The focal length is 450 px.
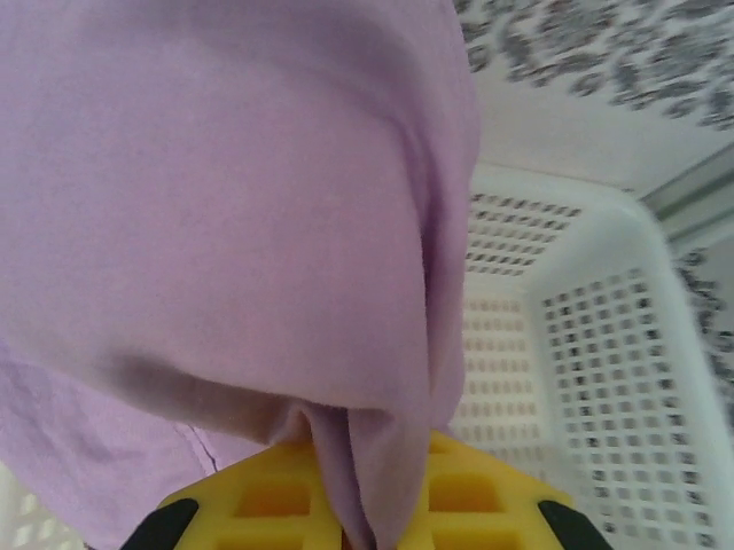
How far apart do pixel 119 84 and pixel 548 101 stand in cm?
20.9

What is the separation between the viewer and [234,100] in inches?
2.48

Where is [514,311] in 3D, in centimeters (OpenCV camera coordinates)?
(11.7, 2.5, 35.8)

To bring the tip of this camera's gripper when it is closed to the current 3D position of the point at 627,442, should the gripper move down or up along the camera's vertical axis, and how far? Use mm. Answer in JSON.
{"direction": "down", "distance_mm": 69}

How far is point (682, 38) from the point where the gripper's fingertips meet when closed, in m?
0.213

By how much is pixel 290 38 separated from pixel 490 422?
1.001 feet

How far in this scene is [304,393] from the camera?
0.210 ft

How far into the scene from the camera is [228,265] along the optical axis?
0.207 feet

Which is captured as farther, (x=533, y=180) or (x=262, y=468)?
(x=533, y=180)

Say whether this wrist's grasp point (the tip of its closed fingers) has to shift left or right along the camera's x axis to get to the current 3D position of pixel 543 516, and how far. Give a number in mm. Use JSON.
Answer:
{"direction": "right", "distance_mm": 23}

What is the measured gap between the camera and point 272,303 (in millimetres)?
63

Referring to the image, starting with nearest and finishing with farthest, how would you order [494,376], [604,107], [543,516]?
[543,516]
[604,107]
[494,376]

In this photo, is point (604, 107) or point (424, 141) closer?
point (424, 141)

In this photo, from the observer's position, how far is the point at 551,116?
23.1 cm

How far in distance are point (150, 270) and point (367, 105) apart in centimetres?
4.0

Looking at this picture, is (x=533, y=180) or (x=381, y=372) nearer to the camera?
(x=381, y=372)

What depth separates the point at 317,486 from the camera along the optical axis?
0.223 ft

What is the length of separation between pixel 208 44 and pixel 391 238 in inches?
1.49

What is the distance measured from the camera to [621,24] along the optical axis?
7.08 inches

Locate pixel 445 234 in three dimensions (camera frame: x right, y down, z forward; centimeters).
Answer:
(1.3, -0.8, 7.5)

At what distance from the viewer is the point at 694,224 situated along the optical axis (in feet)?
0.973

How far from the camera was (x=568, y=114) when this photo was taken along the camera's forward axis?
0.230 m

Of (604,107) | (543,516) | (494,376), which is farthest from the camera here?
(494,376)

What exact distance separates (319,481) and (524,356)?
1.008 ft

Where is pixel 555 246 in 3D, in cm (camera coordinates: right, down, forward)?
(13.7, -2.4, 32.6)

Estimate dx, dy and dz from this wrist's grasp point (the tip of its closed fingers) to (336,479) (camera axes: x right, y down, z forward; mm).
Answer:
(-5, -7, -30)

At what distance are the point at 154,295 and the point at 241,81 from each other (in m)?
0.033
